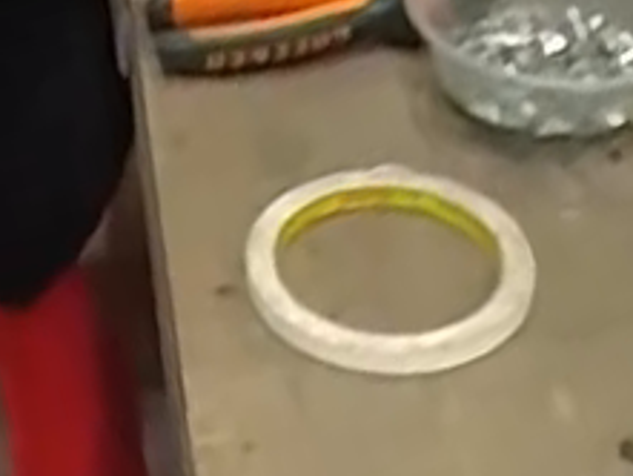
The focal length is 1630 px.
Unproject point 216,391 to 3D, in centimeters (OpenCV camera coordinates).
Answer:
(-3.2, 4.9, 52.5)

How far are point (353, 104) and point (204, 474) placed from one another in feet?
0.652

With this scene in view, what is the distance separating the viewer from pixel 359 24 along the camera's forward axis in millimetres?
665

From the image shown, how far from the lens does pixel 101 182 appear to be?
0.893 m

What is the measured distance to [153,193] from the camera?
62.5 cm

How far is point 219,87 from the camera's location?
64.0cm

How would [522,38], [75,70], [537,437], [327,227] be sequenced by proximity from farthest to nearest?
[75,70]
[522,38]
[327,227]
[537,437]

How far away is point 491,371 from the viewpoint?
537 millimetres

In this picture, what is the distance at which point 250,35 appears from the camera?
645 millimetres

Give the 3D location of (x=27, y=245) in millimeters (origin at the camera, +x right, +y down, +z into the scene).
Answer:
(-164, 4, 917)

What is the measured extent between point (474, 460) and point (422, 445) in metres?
0.017

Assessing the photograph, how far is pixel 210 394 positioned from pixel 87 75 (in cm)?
36.5

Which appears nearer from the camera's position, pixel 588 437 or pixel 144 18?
pixel 588 437

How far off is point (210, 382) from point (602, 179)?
178mm

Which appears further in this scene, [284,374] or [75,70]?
[75,70]

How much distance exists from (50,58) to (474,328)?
0.377 m

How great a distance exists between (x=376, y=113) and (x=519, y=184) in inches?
2.54

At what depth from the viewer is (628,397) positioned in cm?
53.4

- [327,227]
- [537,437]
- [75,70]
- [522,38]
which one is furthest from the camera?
[75,70]

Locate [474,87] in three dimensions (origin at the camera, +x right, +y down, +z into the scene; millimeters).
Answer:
(59, -57, 622)

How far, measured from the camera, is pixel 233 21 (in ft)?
2.182

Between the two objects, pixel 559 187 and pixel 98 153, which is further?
pixel 98 153
